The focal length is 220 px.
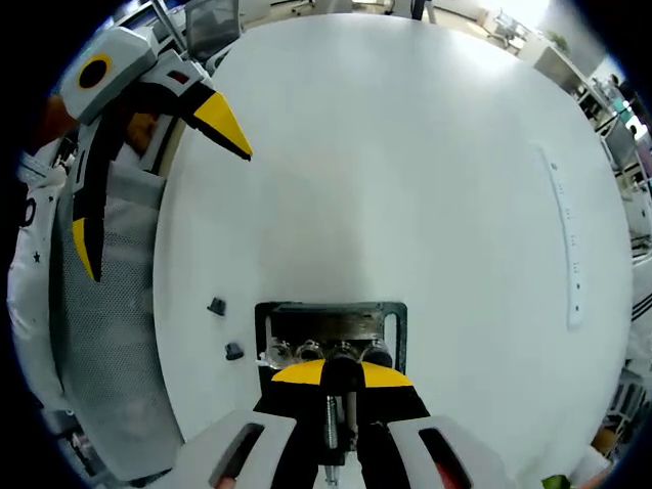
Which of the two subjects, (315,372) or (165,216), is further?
(165,216)

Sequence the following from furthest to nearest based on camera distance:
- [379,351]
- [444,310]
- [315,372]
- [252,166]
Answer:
[252,166] → [444,310] → [379,351] → [315,372]

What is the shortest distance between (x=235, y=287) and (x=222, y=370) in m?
0.093

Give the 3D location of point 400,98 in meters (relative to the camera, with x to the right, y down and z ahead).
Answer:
(0.093, -0.192, 0.224)

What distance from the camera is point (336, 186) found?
205 mm

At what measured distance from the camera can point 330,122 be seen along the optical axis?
0.729ft

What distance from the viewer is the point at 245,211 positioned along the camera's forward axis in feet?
0.688

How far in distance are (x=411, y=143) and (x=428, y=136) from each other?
1.06 inches

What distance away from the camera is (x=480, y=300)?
0.171 m

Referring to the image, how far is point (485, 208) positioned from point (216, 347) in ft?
1.061

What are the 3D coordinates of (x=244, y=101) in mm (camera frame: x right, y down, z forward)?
(-118, -205, 246)

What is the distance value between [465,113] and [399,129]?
0.393ft

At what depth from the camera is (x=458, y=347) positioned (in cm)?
16.5

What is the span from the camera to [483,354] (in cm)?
15.9

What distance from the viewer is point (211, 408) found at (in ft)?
0.568

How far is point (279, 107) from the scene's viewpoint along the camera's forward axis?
9.24 inches

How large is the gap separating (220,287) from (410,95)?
12.89 inches

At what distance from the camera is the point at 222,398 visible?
175mm

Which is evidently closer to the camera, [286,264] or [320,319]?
[320,319]

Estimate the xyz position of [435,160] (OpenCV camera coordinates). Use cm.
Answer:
(11.8, -9.4, 20.3)

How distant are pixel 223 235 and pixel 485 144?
0.333 m

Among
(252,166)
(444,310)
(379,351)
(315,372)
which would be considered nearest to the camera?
(315,372)

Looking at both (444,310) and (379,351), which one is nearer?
(379,351)
